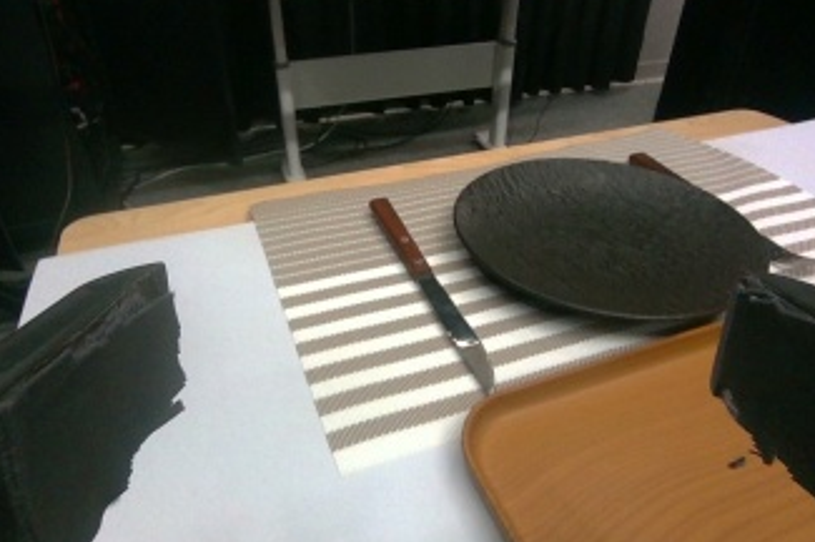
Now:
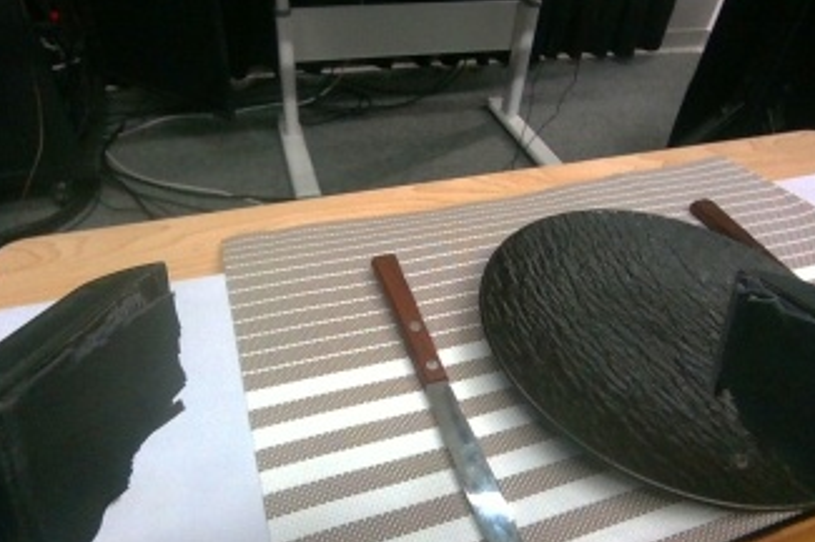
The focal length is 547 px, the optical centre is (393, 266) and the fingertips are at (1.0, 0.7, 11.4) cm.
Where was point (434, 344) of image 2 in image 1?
[420, 250]
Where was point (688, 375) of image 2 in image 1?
[618, 259]
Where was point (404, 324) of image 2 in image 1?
[397, 239]
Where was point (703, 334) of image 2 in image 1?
[630, 234]
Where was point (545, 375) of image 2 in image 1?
[511, 259]
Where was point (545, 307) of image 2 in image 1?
[506, 221]
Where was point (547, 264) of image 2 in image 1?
[507, 194]
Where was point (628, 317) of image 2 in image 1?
[571, 227]
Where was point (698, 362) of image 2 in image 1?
[626, 251]
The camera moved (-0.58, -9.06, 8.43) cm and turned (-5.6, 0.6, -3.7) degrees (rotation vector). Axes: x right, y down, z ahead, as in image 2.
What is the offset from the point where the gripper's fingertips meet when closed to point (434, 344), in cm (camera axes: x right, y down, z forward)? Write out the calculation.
Match in image 1: (420, 250)
Lens distortion: small
Without the rotation = (420, 250) rotated by (5.6, -0.6, 3.7) degrees = (417, 198)
Disparity in y = 198 - 344 = -146 px
Pixels from centre = 198 - 266 = -68 px
Depth = (focal length * move down - pixels from centre * move ahead) / disparity = (547 * (-9.06) - (-68) * 8.43) / (-146) = (-4955.82 - (-573.24)) / (-146) = -4382.58 / (-146) = 30.0 cm
Right of the camera = (x - centre x) * depth / focal length = (434 - 393) * 30.0 / 547 = 2.2 cm
Down from the camera = (y - centre y) * depth / focal length = (344 - 266) * 30.0 / 547 = 4.3 cm
From the fingertips = (right, down, depth) - fingertips = (2.2, 4.3, 30.0) - (1.0, 0.7, 11.4) = (1.2, 3.6, 18.6) cm
Would closing now pinch that exact spot? no
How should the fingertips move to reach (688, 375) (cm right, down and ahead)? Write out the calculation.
Match in image 1: (618, 259)
Lens distortion: small
Without the rotation = (618, 259) rotated by (5.6, -0.6, 3.7) degrees = (614, 220)
Disparity in y = 220 - 375 = -155 px
Pixels from centre = 220 - 266 = -46 px
Depth = (focal length * move down - pixels from centre * move ahead) / disparity = (547 * (-9.06) - (-46) * 8.43) / (-155) = (-4955.82 - (-387.78)) / (-155) = -4568.04 / (-155) = 29.5 cm
Right of the camera = (x - centre x) * depth / focal length = (688 - 393) * 29.5 / 547 = 15.9 cm
Down from the camera = (y - centre y) * depth / focal length = (375 - 266) * 29.5 / 547 = 5.9 cm
From the fingertips = (right, down, depth) - fingertips = (15.9, 5.9, 29.5) - (1.0, 0.7, 11.4) = (14.9, 5.2, 18.1) cm
Would closing now pinch that exact spot? no
